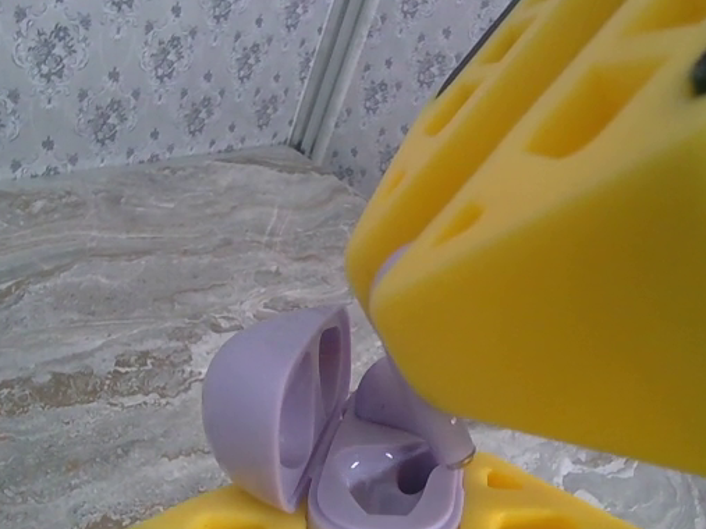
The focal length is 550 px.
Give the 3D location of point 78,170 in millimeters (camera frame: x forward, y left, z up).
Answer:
(550, 273, 93)

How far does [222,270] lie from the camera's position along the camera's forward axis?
0.47 metres

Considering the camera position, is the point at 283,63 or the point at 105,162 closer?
the point at 105,162

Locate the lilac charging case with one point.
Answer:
[380,515]

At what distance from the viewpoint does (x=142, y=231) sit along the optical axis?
478mm

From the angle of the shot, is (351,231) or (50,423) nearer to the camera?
(50,423)

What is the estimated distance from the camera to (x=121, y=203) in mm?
501

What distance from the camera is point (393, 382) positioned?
84 mm

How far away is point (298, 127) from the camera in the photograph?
2.621 ft

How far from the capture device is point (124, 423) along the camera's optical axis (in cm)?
31.8

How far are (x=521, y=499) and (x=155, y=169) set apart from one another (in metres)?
0.57

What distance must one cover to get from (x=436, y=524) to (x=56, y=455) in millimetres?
288

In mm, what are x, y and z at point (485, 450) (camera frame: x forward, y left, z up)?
(407, -101, -141)

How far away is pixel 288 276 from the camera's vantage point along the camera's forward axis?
502 millimetres

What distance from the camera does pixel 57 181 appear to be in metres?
0.49

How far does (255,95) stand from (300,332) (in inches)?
26.20

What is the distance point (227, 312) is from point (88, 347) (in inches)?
4.23

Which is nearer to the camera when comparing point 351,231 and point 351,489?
point 351,489
